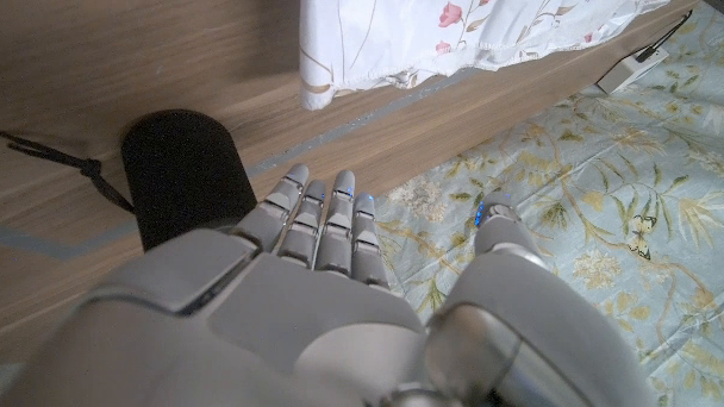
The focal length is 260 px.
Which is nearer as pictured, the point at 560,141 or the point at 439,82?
the point at 439,82

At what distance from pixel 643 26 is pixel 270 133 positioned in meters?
0.807

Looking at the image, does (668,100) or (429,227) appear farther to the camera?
(668,100)

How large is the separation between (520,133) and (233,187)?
0.661 m

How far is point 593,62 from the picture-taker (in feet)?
1.973

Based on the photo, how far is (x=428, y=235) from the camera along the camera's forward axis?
551 millimetres

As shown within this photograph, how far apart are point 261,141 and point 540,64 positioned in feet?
1.568

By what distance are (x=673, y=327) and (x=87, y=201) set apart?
0.874 m

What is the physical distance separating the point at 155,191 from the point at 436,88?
32.6 centimetres

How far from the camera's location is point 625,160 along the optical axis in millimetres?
581

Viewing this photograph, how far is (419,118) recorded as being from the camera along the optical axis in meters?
0.397

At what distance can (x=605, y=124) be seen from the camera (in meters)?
0.652

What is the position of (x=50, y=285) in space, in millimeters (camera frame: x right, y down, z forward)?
(-340, 83, 283)

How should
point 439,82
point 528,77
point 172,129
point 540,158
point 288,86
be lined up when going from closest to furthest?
point 172,129
point 288,86
point 439,82
point 528,77
point 540,158

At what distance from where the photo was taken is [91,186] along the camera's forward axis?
0.215m

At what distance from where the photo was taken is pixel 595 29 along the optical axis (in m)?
0.345

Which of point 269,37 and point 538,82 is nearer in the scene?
point 269,37

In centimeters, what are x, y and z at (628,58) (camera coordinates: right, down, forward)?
(67.3, -33.7, 69.1)

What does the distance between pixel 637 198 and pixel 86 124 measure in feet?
2.713

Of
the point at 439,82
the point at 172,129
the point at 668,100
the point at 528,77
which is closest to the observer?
the point at 172,129

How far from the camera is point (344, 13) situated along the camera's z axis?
16.3cm

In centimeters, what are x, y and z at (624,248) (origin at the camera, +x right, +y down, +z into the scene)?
(51.5, 8.2, 52.4)

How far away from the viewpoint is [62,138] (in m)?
0.179
